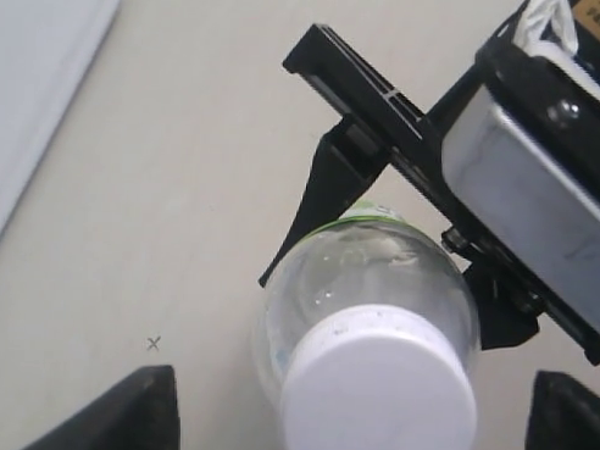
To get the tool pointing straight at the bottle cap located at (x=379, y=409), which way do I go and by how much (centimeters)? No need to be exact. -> right by 0 and up by 1
